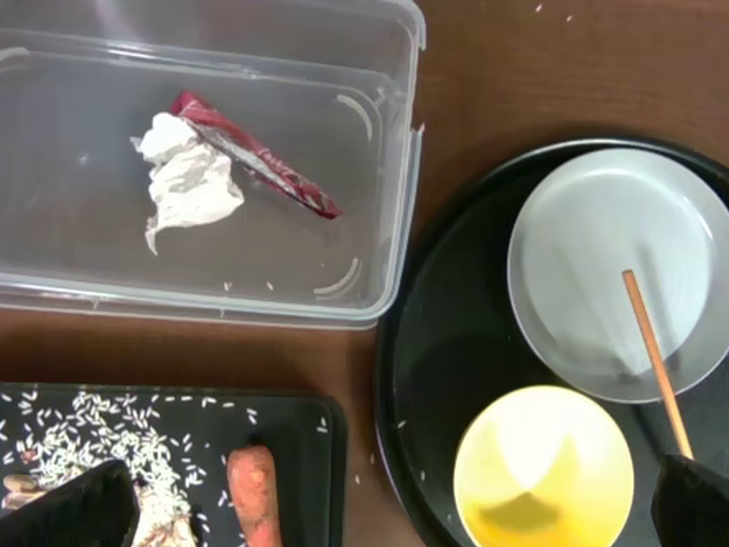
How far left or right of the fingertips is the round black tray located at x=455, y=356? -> Probably 41 millimeters right.
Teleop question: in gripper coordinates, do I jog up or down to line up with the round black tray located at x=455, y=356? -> Move down.
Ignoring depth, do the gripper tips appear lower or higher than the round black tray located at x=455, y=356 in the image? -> In the image, the gripper tips appear lower than the round black tray located at x=455, y=356.
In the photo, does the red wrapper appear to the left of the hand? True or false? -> True.
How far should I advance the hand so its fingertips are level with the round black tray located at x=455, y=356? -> 260 millimeters from the fingertips.
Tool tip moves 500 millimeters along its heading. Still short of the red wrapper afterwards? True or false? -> False.
